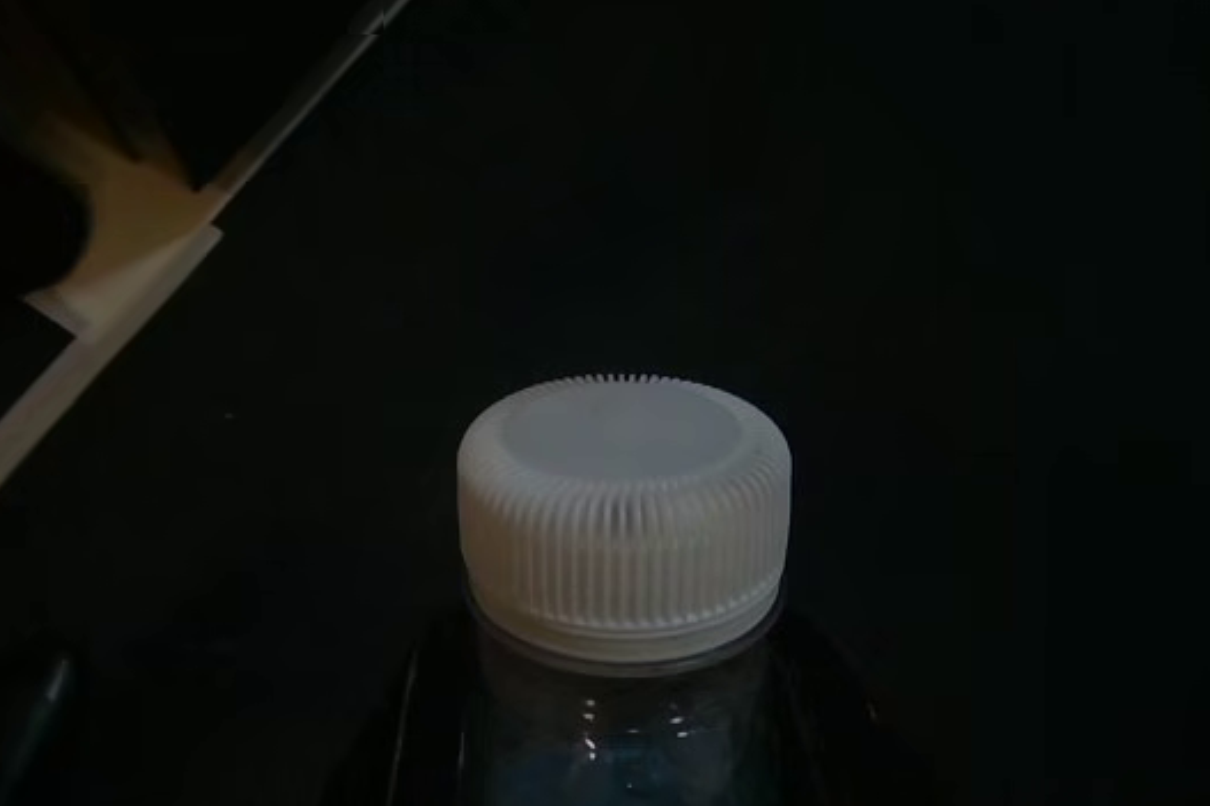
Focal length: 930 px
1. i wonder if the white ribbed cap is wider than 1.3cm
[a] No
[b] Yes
[b] Yes
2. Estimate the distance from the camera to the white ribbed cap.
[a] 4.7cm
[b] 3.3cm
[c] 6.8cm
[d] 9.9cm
[c] 6.8cm
